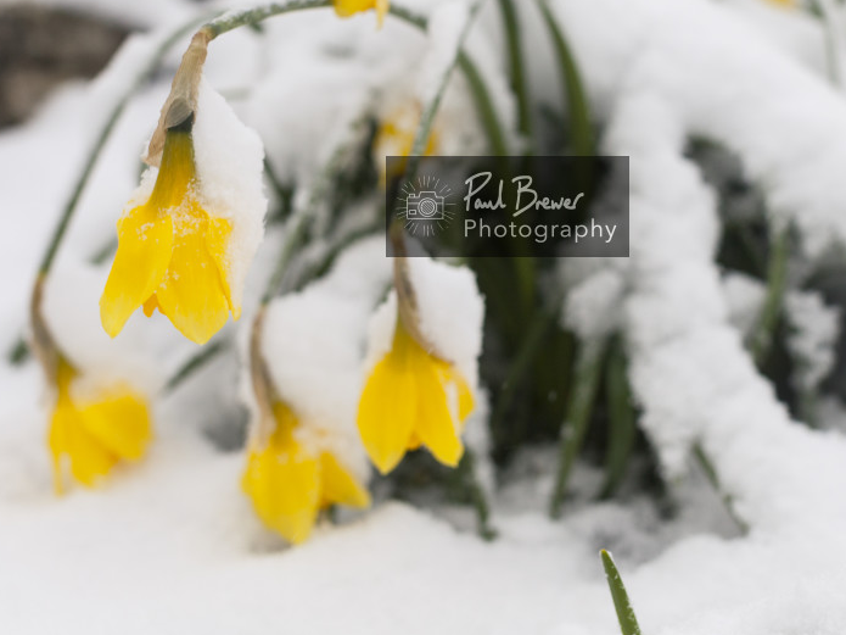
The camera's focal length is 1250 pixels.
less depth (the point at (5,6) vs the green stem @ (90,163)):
green stem @ (90,163)
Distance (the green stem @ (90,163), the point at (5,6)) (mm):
380
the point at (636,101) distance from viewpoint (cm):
54.3
